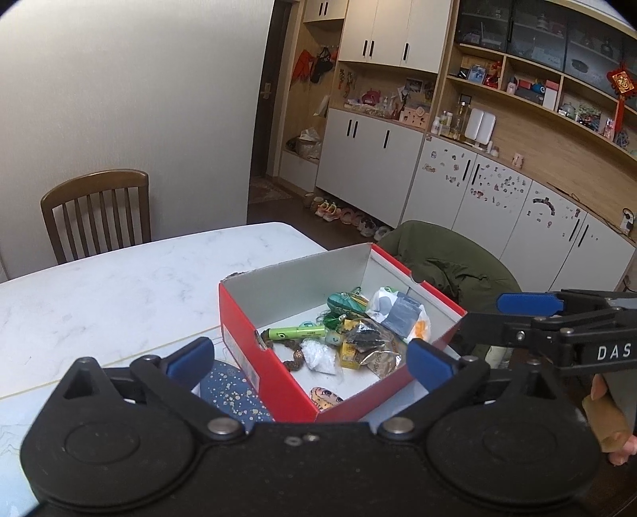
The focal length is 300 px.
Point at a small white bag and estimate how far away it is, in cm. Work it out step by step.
Pixel: (321, 356)
Endpoints: (316, 340), (324, 373)
Apparent size = sqrt((324 - 316)^2 + (373 - 340)^2) = 34 px
True size: about 4.8 cm
Distance = focal length * true size / apparent size = 300 * 4.8 / 34 = 42.4 cm
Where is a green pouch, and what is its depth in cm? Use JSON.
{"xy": [346, 302], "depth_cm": 46.2}
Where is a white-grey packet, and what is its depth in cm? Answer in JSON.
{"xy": [402, 314], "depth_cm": 43.1}
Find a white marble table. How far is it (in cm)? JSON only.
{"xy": [120, 278], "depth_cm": 47.3}
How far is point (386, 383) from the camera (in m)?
0.297
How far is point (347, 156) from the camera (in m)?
2.392
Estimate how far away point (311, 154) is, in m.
2.747
